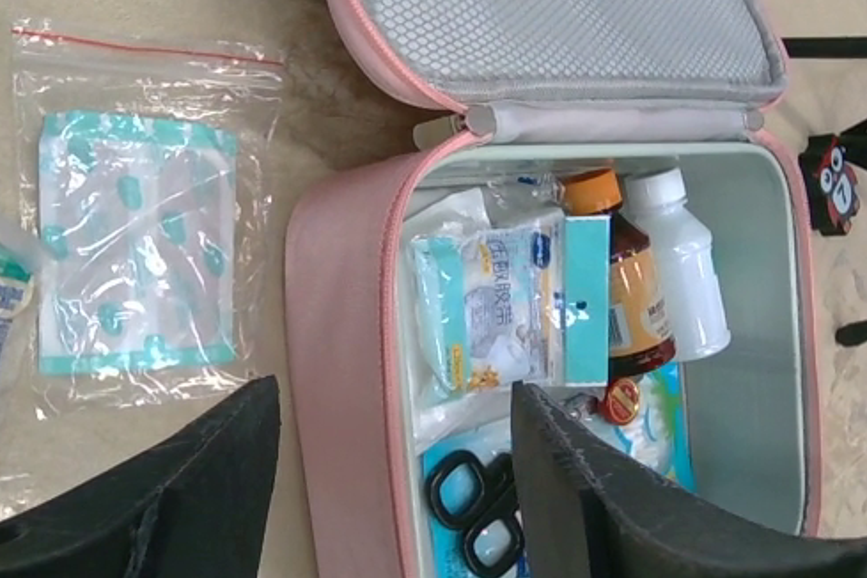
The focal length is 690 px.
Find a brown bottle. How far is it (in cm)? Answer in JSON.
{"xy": [642, 344], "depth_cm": 33.2}
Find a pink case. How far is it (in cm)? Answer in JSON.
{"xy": [343, 238], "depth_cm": 22.9}
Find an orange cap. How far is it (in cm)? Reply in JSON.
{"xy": [594, 192], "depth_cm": 32.4}
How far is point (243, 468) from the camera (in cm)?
11.5
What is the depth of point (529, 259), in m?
0.30
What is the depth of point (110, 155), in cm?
23.3
